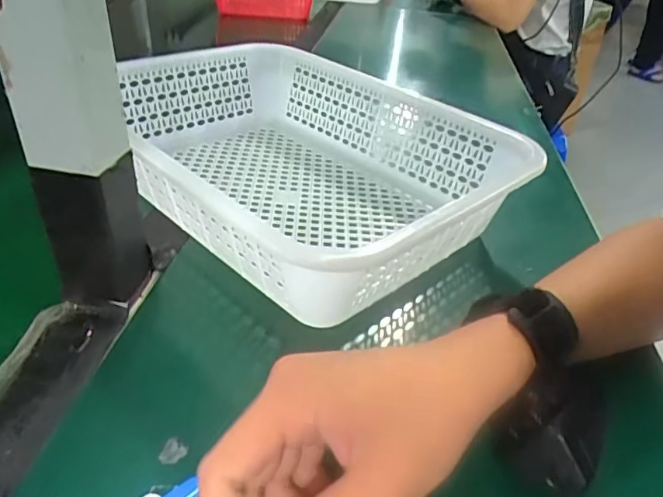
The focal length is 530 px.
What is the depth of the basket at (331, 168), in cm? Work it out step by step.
Opposite edges: (116, 65), (497, 212)
Physical size ≈ 35.5 cm
Apparent size = √((497 − 116)² + (212 − 65)²) = 408 px
Depth = focal length × physical size ÷ apparent size = 530 × 35.5 ÷ 408 = 46.1 cm
